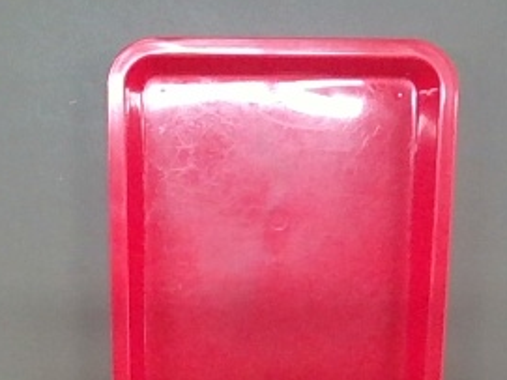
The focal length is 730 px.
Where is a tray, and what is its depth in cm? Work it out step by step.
Position in the image: (285, 274)
Edges: (111, 249), (449, 249)
Size in pixels = 449 - 111 = 338 px
Physical size ≈ 26.5 cm
Distance from the camera = focal length · physical size / size in pixels = 730 · 26.5 / 338 = 57.2 cm
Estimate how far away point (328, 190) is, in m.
0.582
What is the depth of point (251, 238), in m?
0.589
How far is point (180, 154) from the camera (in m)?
0.577
